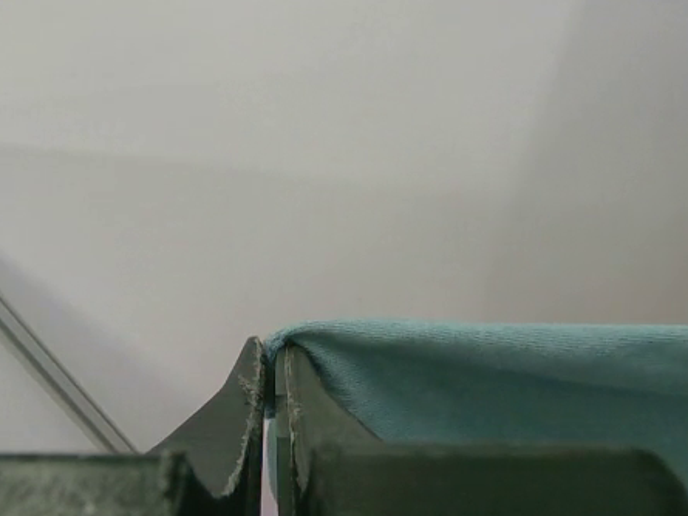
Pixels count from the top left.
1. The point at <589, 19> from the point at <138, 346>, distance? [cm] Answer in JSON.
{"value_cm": 72}
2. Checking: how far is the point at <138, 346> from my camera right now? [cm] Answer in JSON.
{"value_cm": 78}
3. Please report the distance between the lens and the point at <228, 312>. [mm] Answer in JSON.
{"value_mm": 796}
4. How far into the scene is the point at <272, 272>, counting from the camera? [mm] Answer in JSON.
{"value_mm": 796}
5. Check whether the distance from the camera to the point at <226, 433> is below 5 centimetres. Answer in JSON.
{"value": false}
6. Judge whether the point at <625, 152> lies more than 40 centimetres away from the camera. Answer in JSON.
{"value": true}
